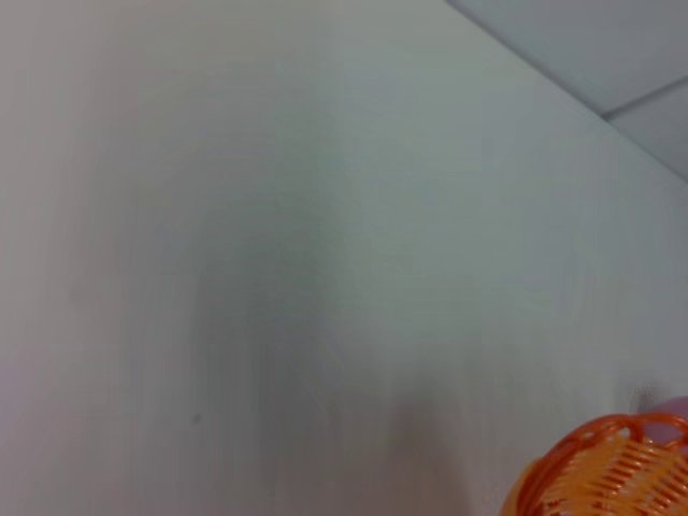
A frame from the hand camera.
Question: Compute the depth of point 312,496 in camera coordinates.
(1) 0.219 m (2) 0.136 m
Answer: (1)

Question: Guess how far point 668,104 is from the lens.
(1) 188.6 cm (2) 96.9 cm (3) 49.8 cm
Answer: (3)

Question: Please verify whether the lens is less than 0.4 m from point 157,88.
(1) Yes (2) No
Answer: (1)

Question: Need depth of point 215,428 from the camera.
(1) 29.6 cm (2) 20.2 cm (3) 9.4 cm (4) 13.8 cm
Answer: (2)

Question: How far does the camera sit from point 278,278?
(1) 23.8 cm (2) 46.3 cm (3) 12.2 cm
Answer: (1)

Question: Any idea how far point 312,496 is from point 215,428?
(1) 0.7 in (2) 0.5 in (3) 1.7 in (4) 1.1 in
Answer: (3)

